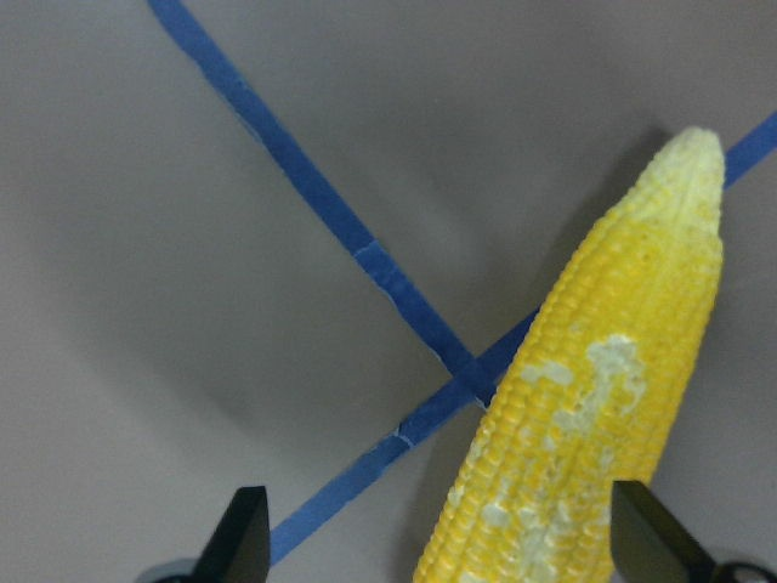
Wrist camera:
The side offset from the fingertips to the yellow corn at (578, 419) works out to 1.5 in to the right.
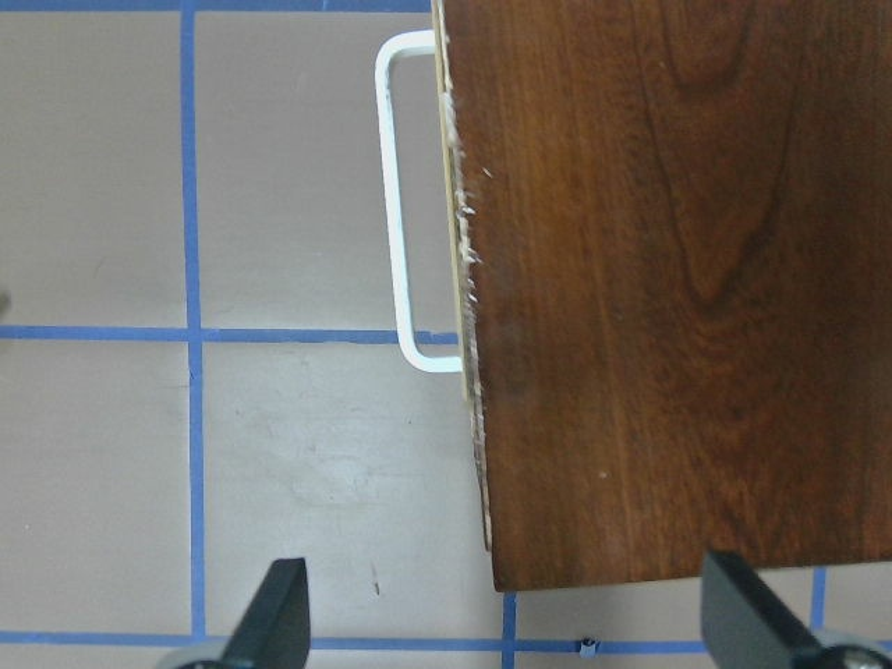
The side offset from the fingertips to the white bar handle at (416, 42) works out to 1.2 in to the left.
